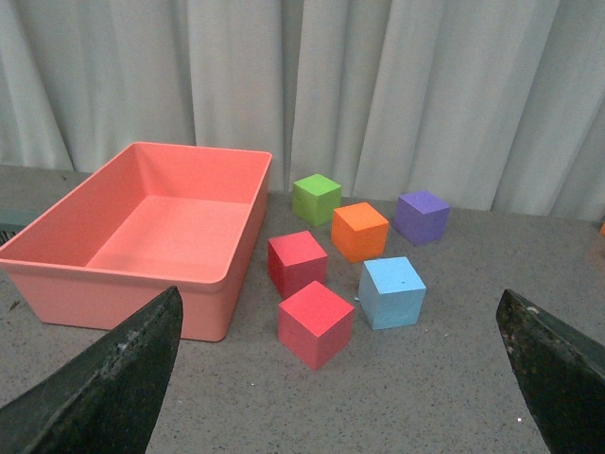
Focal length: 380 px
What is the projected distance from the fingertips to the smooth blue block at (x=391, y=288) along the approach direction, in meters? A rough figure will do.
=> Roughly 0.26 m ahead of the tips.
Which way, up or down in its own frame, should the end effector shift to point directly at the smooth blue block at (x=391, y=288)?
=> It's down.
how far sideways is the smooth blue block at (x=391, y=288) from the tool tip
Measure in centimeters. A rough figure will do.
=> Roughly 9 cm right.
